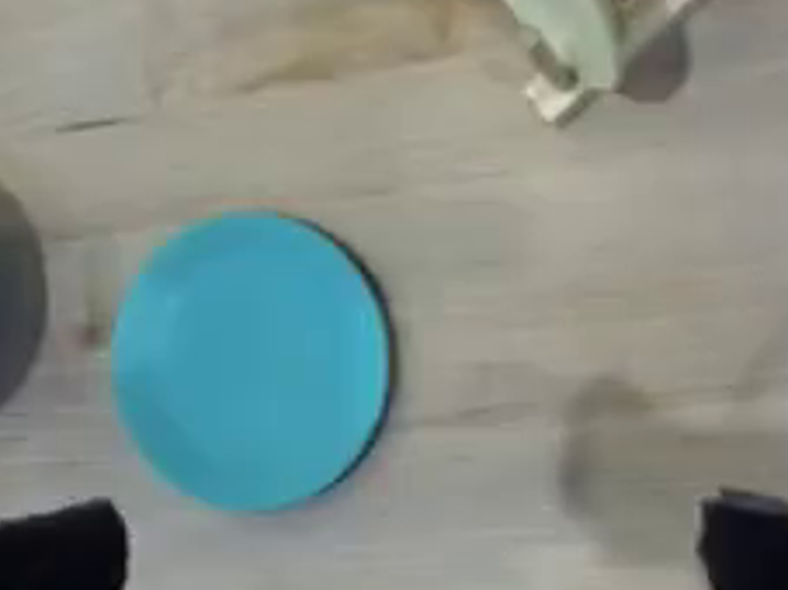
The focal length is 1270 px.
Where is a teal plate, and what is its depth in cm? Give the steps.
Location: (255, 321)
Opposite edges: (251, 213), (251, 508)
Span in pixels = 508 - 213 = 295 px
Physical span: about 11.4 cm
Distance = focal length * physical span / span in pixels = 1270 * 11.4 / 295 = 49.1 cm
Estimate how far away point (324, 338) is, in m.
0.481
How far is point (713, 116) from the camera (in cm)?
44.4
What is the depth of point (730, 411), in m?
0.447
